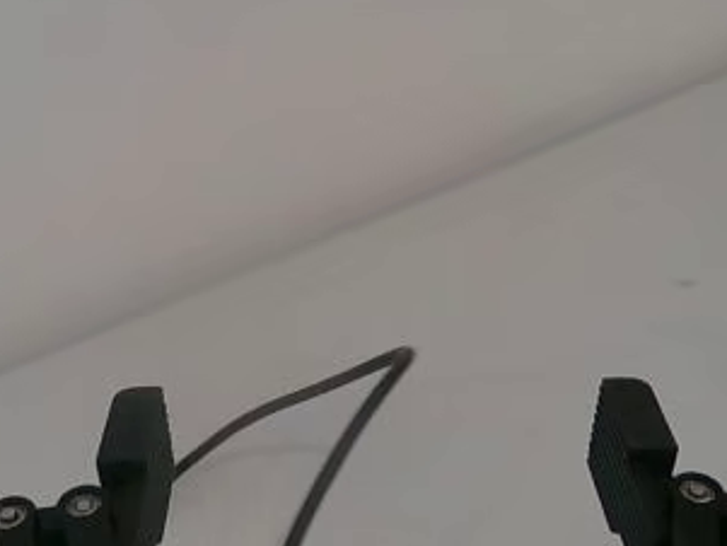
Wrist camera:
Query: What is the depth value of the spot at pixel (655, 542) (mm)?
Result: The spot at pixel (655, 542) appears at a camera distance of 141 millimetres.
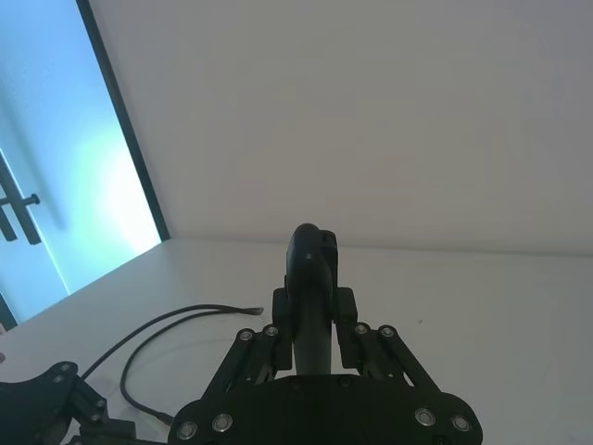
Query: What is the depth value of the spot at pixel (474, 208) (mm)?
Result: The spot at pixel (474, 208) appears at a camera distance of 592 millimetres.
